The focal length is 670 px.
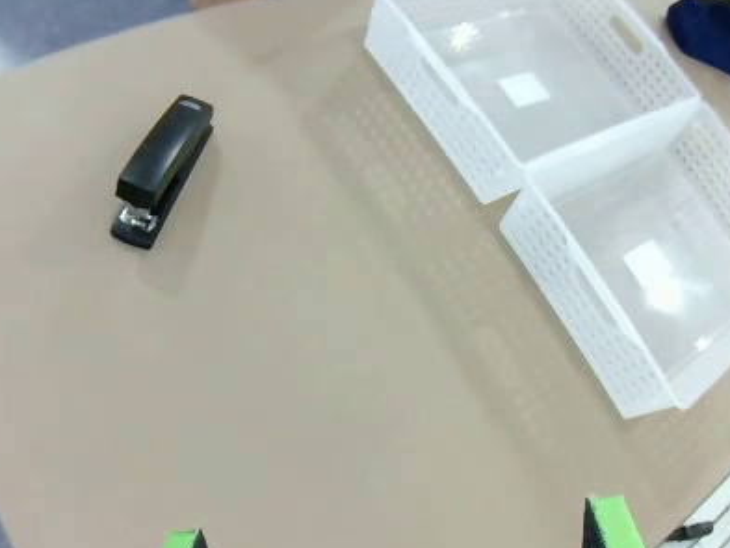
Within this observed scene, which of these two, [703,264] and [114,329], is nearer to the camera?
[114,329]

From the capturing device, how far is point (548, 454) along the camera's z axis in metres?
0.49

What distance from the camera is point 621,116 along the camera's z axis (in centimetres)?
68.3

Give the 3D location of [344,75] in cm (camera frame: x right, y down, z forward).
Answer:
(-1.7, -18.0, 59.1)

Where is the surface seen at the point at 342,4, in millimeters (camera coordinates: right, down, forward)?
(-19, -268, 634)

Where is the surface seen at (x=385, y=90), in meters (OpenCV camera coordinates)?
(0.019, -0.167, 0.597)

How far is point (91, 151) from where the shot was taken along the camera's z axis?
487 millimetres

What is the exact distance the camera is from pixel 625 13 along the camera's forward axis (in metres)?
0.66

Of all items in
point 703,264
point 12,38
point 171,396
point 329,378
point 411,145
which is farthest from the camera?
point 12,38

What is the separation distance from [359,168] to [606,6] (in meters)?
0.37

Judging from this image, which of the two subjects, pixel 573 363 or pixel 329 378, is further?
pixel 573 363

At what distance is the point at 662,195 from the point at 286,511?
1.603 feet

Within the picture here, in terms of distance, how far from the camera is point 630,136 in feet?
1.91

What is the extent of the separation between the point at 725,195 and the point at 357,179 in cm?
39.9

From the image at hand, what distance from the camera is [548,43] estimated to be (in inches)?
27.64

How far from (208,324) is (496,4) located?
1.514ft

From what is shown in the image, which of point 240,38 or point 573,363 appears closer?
point 573,363

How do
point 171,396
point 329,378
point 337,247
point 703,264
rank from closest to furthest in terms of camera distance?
point 171,396, point 329,378, point 337,247, point 703,264

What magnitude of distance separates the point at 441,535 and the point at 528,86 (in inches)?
17.54

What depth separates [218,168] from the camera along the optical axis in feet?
1.68

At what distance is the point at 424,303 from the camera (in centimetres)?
51.1

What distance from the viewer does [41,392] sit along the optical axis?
400 millimetres

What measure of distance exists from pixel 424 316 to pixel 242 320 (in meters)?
0.14
